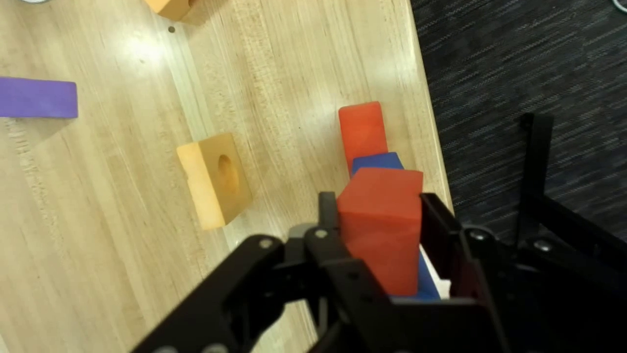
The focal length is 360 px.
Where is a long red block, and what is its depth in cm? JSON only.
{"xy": [362, 128], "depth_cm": 30.3}
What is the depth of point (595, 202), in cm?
126.7
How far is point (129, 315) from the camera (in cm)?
43.3
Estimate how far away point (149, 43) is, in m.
0.357
